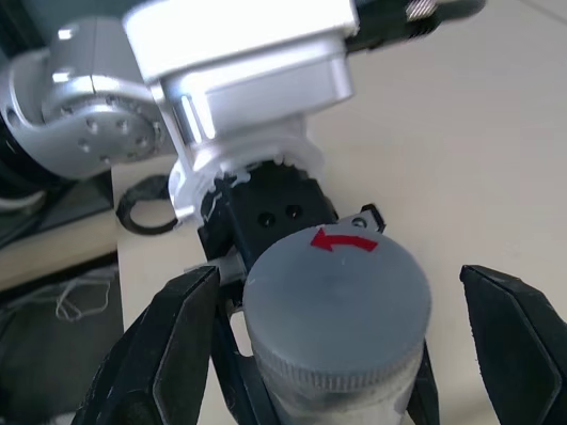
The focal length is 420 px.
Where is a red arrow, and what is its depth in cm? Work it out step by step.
Position in the image: (323, 240)
Edges: (314, 237), (371, 250)
Size in the image = sqrt((371 - 314)^2 + (250 - 237)^2) = 58 px
Real size: about 1.6 cm
Distance = focal length * real size / size in the image = 420 * 1.6 / 58 = 11.6 cm
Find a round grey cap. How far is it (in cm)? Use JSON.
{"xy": [337, 298], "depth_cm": 10.0}
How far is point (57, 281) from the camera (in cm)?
118.9
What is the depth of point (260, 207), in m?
0.14
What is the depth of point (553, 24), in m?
0.52
